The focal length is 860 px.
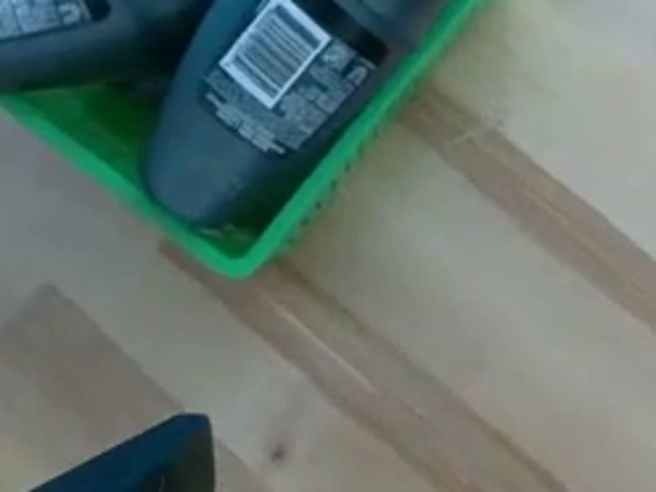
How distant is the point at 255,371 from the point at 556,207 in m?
0.108

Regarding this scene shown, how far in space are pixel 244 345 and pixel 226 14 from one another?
10.6cm

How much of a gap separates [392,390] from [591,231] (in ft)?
0.262

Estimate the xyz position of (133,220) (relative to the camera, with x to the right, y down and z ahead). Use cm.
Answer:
(-6.1, -0.7, 28.6)

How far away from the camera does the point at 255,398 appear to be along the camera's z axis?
0.268 meters

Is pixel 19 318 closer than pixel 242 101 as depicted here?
No

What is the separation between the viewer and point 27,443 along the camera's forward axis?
27.5cm

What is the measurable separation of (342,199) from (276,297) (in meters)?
0.038

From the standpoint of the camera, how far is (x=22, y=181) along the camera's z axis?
0.294 metres

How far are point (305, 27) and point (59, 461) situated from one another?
0.157 meters

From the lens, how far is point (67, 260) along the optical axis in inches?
11.27

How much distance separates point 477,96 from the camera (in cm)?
28.0

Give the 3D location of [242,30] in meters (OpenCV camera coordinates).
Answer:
(-0.019, -0.049, 0.205)

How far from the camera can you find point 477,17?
0.287 meters

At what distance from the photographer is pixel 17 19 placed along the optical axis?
0.723 feet

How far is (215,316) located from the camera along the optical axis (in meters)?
0.276

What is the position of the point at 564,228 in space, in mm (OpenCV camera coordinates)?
(75, -5, 266)

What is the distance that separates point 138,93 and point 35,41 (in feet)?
0.179

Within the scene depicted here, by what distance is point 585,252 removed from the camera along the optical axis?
26.4 centimetres
